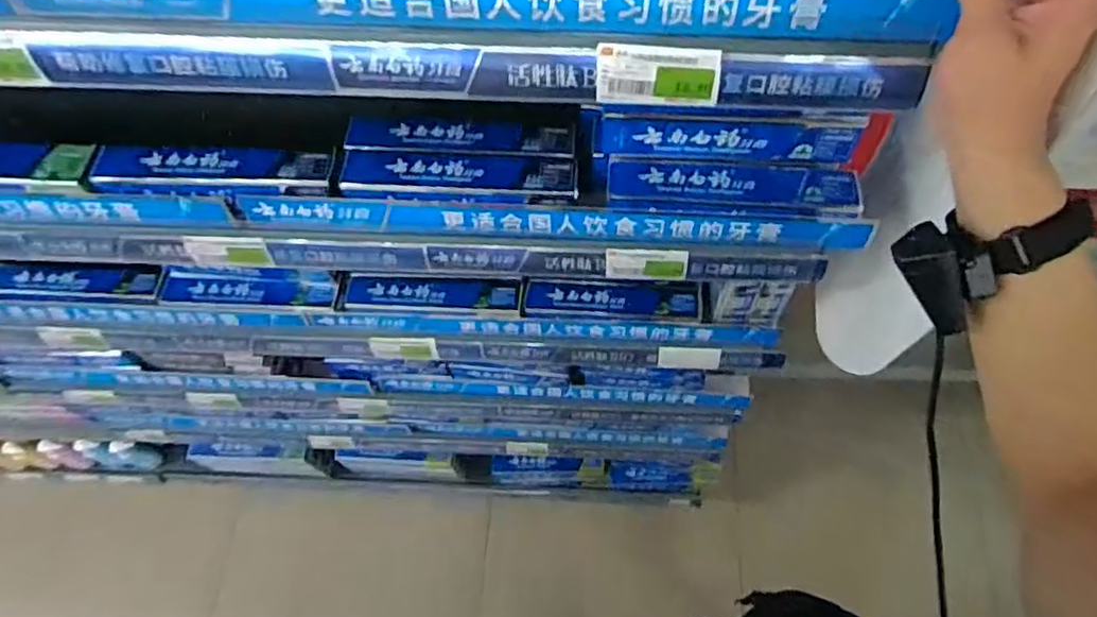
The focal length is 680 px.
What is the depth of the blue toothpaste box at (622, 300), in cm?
83.5
